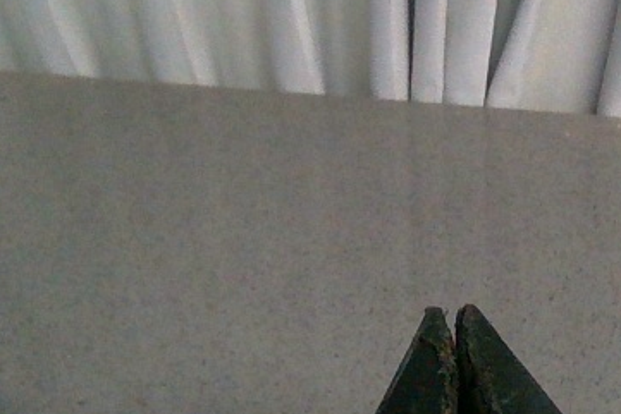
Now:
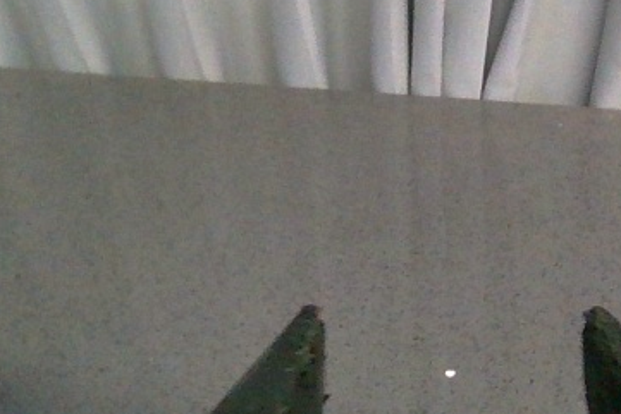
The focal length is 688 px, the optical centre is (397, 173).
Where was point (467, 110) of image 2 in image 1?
[469, 118]
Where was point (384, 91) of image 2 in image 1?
[383, 97]
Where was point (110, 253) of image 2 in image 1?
[94, 272]
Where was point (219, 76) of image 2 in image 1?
[211, 79]
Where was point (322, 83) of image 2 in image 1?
[319, 87]
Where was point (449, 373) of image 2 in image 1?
hidden
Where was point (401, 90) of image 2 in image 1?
[401, 95]
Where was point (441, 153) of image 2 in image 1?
[442, 164]
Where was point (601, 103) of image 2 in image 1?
[609, 111]
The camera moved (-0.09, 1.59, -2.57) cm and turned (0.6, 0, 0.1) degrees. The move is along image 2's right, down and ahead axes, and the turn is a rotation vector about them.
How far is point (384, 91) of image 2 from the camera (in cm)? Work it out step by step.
In image 1: (383, 97)
Lens distortion: small
Without the rotation = (383, 97) rotated by (-0.6, 0, -0.1) degrees = (383, 104)
Disparity in y = 104 - 91 = 13 px
Pixels from centre = 104 - 173 = -69 px
Depth = (focal length * move down - pixels from centre * move ahead) / disparity = (688 * 1.59 - (-69) * (-2.57)) / 13 = (1093.92 - 177.33) / 13 = 916.59 / 13 = 70.5 cm
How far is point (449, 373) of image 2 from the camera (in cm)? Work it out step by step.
In image 1: hidden, so can't triangulate
Depth ~ 38.8 cm
